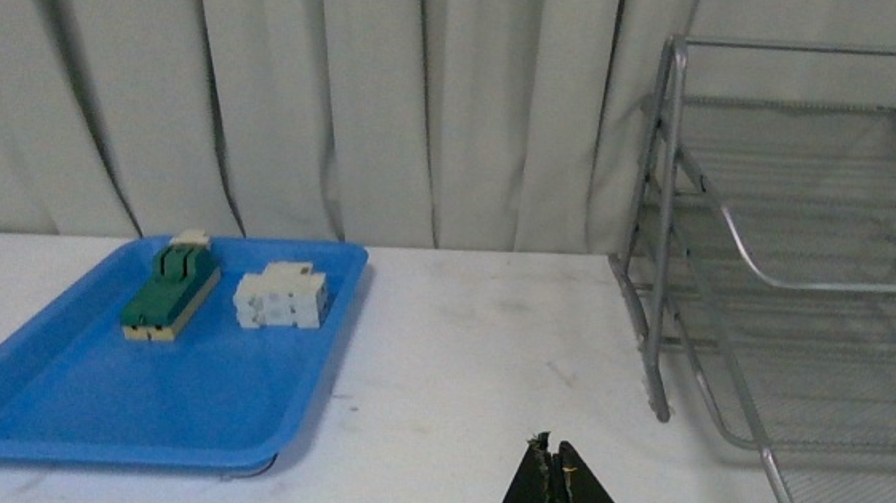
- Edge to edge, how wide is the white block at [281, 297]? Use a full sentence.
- The true width of the white block at [281, 297] is 8.2 centimetres.
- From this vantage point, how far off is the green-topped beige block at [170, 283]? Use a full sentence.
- The z-distance from the camera to the green-topped beige block at [170, 283] is 61.1 centimetres.
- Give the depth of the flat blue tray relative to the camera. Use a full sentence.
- The flat blue tray is at a depth of 49.2 centimetres.
